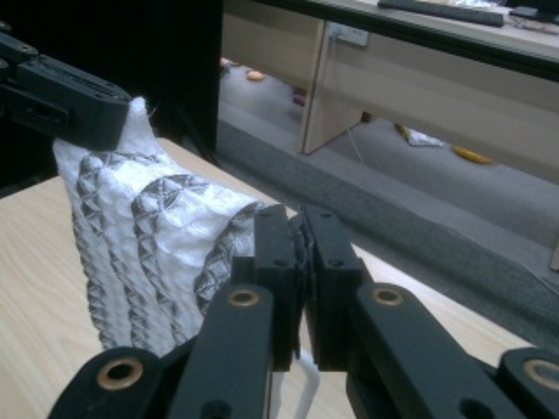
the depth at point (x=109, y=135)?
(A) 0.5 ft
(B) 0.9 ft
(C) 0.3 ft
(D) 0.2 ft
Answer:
A
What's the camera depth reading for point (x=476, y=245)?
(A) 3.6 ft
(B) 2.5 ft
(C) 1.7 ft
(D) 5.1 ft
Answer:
D
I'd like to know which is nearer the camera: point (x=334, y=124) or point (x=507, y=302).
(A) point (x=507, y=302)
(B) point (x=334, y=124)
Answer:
A
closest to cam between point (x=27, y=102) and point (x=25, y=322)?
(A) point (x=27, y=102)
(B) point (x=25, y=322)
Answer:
A
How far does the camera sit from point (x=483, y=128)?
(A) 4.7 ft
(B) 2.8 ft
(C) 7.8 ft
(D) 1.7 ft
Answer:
A
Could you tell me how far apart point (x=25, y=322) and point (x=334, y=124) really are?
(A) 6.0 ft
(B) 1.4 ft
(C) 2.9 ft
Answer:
A
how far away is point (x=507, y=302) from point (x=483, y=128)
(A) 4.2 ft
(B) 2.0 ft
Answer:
B
